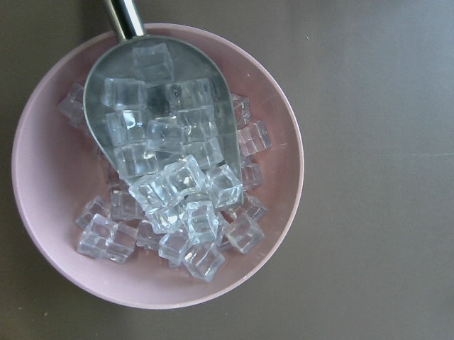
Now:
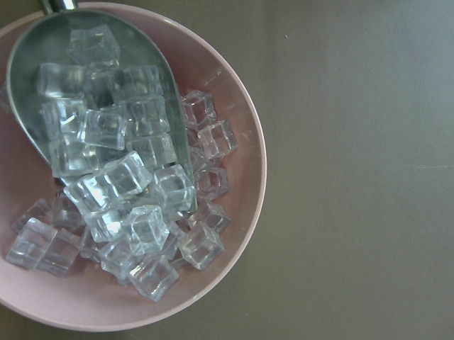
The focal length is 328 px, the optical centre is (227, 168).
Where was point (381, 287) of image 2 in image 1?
[389, 261]
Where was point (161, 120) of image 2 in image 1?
[210, 126]
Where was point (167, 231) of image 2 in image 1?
[216, 222]
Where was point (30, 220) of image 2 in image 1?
[95, 216]
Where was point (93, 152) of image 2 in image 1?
[152, 155]
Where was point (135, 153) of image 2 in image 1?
[192, 157]
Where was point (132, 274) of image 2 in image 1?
[186, 259]
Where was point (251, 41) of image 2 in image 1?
[275, 42]
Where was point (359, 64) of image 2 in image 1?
[372, 63]
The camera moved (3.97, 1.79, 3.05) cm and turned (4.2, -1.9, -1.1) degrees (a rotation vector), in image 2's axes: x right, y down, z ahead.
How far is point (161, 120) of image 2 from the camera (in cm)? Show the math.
Match in image 1: (210, 126)
Lens distortion: small
Corrected for the turn = (210, 126) rotated by (-4.2, 1.9, 1.1) degrees = (222, 150)
Parallax in x = 222 - 161 = 61 px
Pixels from centre = 222 - 227 = -5 px
Depth = (focal length * move right - pixels from centre * move ahead) / parallax = (328 * 3.97 - (-5) * 3.05) / 61 = (1302.16 - (-15.25)) / 61 = 1317.41 / 61 = 21.6 cm
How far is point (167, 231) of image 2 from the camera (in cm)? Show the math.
Match in image 1: (216, 222)
Lens distortion: small
Corrected for the turn = (216, 222) rotated by (-4.2, 1.9, 1.1) degrees = (226, 247)
Parallax in x = 226 - 167 = 59 px
Pixels from centre = 226 - 227 = -1 px
Depth = (focal length * move right - pixels from centre * move ahead) / parallax = (328 * 3.97 - (-1) * 3.05) / 59 = (1302.16 - (-3.05)) / 59 = 1305.21 / 59 = 22.1 cm
